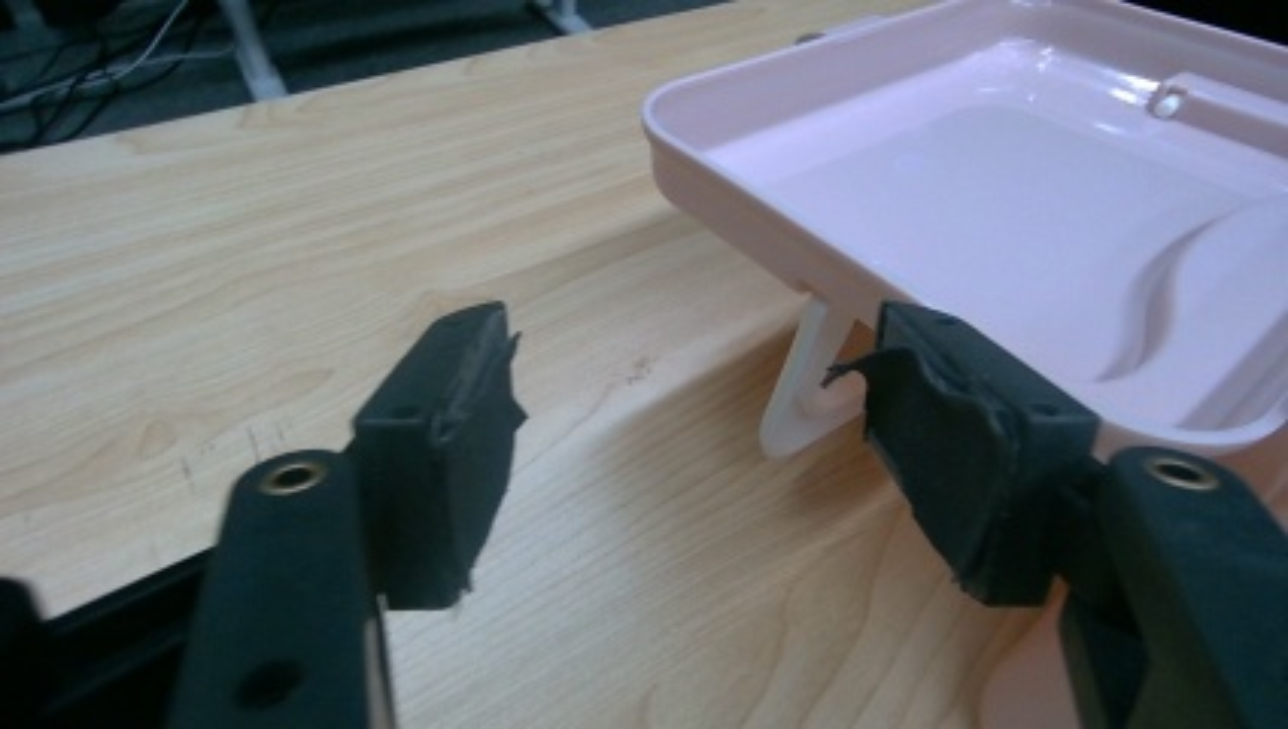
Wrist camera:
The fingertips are 11.1cm off the work surface.
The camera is 20.4cm above the work surface.
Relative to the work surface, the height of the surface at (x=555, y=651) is 0.0cm.
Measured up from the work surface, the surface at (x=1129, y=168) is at 8.6cm.
